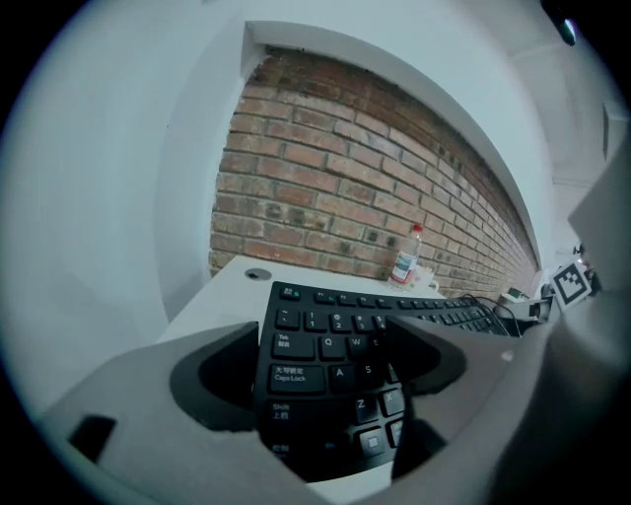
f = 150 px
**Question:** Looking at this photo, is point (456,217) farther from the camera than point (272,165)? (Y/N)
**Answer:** Y

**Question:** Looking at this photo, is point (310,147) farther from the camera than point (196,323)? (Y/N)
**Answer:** Y

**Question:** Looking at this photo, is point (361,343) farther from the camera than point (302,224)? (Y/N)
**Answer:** N

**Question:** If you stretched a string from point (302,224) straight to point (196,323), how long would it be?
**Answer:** about 34.1 cm

